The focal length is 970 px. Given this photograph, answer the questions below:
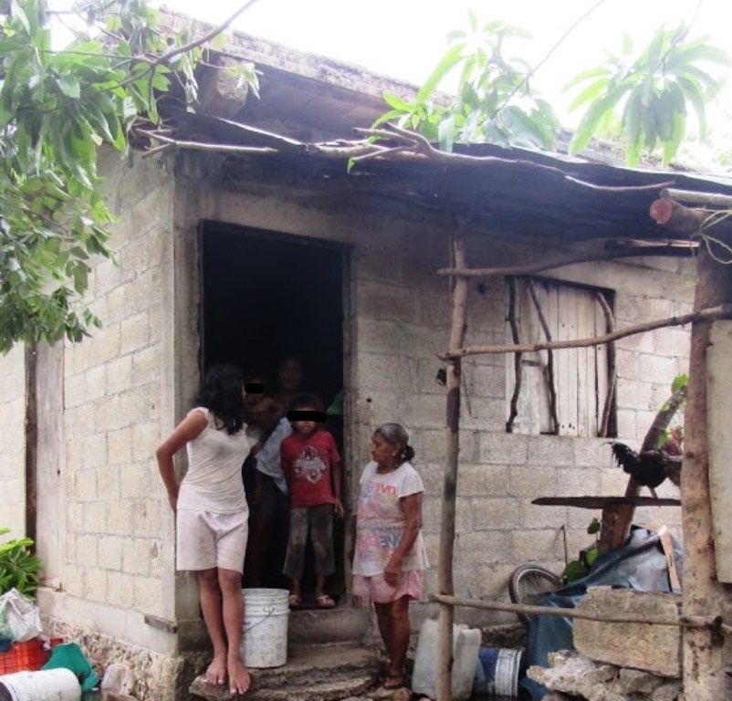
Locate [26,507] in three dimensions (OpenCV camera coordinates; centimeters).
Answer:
(-278, 129, 793)

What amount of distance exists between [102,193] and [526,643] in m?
4.30

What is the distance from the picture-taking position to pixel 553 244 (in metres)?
7.23

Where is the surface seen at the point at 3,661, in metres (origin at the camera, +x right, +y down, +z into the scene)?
(-2.44, 2.09, 6.52)

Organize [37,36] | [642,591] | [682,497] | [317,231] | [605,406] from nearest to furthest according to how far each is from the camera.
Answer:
1. [37,36]
2. [682,497]
3. [642,591]
4. [317,231]
5. [605,406]

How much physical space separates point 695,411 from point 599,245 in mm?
3344

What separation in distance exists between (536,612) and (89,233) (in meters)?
2.99

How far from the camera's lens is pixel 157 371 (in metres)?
5.94

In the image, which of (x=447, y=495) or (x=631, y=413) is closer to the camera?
(x=447, y=495)

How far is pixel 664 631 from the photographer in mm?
4855

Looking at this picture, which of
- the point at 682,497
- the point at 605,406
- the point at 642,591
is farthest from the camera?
the point at 605,406

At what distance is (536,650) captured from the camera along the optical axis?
621 cm

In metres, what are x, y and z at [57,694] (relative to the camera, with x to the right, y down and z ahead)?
(-1.91, 2.13, 6.01)

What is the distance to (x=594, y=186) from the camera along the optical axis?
15.5 ft

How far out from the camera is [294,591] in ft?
20.7

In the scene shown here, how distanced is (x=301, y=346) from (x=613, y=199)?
165 inches

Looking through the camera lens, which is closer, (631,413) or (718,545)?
(718,545)

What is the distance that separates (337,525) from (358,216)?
2.13 m

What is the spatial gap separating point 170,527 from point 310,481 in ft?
3.31

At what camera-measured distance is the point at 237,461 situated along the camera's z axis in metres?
5.60

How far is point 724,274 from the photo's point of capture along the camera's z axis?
13.9ft

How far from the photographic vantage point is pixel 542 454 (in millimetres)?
7082

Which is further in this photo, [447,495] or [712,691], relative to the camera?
[447,495]
